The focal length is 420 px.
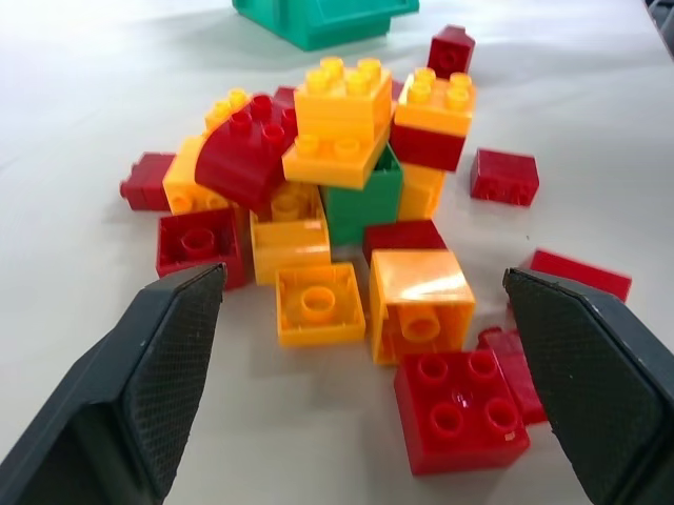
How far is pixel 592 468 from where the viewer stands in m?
0.070

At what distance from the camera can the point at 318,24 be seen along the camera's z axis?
33.0 centimetres

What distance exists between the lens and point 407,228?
0.587ft

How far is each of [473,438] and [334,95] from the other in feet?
0.395

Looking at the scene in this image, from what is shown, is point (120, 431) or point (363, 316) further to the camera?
point (363, 316)

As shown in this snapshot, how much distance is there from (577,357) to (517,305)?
0.076ft

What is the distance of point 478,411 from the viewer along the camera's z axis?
0.120 m

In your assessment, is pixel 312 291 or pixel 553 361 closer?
pixel 553 361

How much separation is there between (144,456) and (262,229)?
10.9 centimetres

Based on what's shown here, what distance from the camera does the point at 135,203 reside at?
0.664ft

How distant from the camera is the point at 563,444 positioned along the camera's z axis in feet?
0.256

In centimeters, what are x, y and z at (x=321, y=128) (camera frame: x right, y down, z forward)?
(-0.6, -4.7, 15.6)

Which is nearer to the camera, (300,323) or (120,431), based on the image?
(120,431)

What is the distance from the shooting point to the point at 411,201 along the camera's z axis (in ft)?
0.594

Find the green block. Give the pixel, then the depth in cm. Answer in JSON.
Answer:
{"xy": [362, 203], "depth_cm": 17.1}

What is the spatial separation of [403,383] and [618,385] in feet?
0.243

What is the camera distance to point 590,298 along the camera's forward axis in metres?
0.074

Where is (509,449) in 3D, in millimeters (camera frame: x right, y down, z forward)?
(48, 54, 114)
